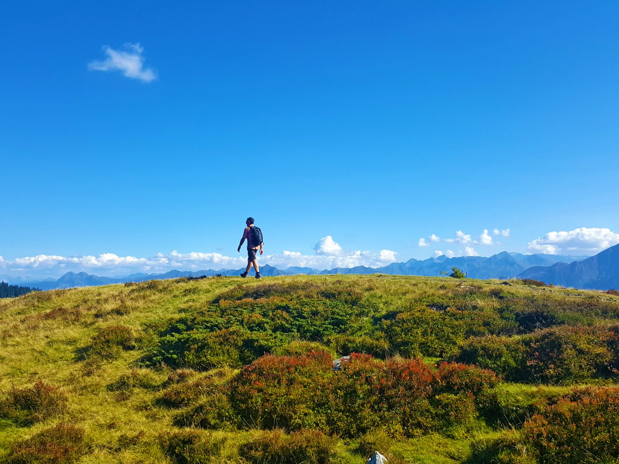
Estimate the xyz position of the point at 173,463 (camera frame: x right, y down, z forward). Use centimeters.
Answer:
(-284, 488, 722)

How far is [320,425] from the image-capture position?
27.4 ft

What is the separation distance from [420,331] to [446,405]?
5.49 meters

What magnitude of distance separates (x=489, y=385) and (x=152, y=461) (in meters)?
8.69

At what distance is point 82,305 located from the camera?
71.8ft

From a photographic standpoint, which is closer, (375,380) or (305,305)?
(375,380)

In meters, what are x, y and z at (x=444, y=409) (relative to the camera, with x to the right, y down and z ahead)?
(3.45, 4.60, 8.80)

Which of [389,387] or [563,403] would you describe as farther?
[389,387]

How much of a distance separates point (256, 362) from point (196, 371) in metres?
3.01

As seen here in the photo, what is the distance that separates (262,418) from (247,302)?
35.7 feet

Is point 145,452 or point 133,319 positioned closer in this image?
point 145,452

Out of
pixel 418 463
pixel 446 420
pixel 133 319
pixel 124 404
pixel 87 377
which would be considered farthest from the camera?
pixel 133 319

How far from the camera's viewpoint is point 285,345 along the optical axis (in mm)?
13912

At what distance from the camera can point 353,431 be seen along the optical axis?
8.19 metres

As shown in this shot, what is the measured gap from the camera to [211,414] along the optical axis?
355 inches

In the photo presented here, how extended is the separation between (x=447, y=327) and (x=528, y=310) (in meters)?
4.43

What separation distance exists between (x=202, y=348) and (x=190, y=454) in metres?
6.93

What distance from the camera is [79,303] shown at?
73.9ft

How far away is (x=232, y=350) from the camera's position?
13.7 meters

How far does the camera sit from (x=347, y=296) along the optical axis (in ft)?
65.3

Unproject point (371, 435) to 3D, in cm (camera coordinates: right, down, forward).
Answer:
(141, 463, 775)

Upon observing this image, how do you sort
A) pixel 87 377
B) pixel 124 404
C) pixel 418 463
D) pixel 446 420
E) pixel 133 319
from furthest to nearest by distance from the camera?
pixel 133 319 → pixel 87 377 → pixel 124 404 → pixel 446 420 → pixel 418 463

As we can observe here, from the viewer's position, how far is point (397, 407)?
8869 mm
